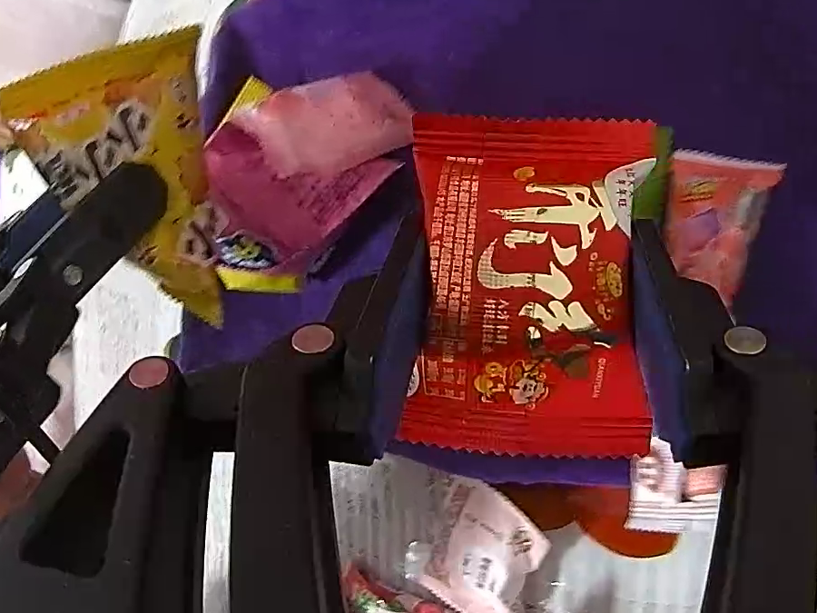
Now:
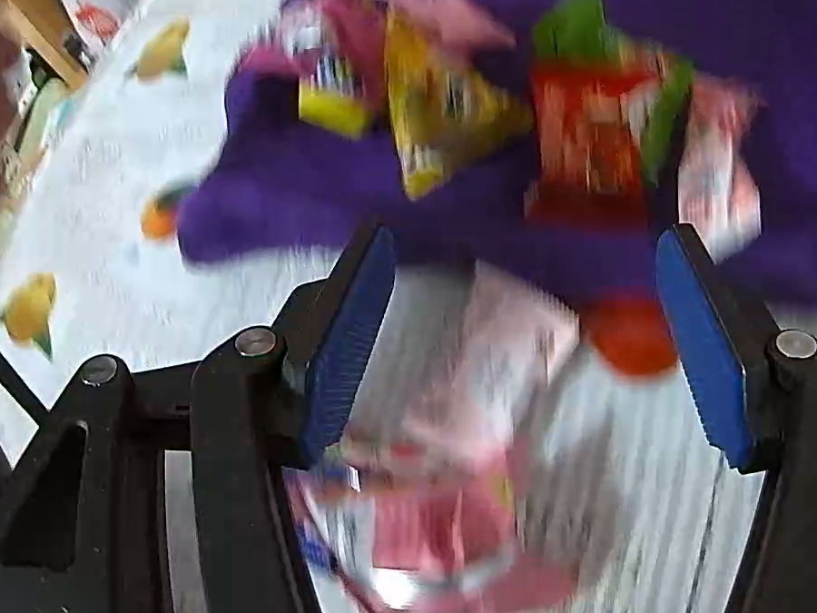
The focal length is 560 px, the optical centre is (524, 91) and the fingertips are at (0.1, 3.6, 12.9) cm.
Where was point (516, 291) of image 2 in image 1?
[483, 491]
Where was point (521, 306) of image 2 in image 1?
[493, 504]
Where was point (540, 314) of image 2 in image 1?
[513, 516]
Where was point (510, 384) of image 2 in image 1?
[494, 579]
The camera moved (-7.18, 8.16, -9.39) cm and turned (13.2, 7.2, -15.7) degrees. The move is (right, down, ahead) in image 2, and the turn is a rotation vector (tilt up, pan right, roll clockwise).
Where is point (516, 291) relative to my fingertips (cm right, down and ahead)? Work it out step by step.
In image 1: (483, 491)
Lens distortion: too large to triangulate
Depth by eye ≈ 21.5 cm
Right of the camera ≈ -0.3 cm
Down from the camera ≈ 8.1 cm
From the fingertips = (right, down, depth) - fingertips = (-0.3, 8.1, 21.5) - (0.1, 3.6, 12.9) = (-0.4, 4.5, 8.6) cm
Would the fingertips close on that exact spot? no
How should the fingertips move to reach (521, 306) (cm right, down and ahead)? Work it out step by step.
In image 1: (493, 504)
Lens distortion: too large to triangulate
Depth by eye ≈ 21.0 cm
Right of the camera ≈ -0.1 cm
Down from the camera ≈ 8.5 cm
From the fingertips = (right, down, depth) - fingertips = (-0.1, 8.5, 21.0) - (0.1, 3.6, 12.9) = (-0.2, 4.9, 8.1) cm
Would the fingertips close on that exact spot? no
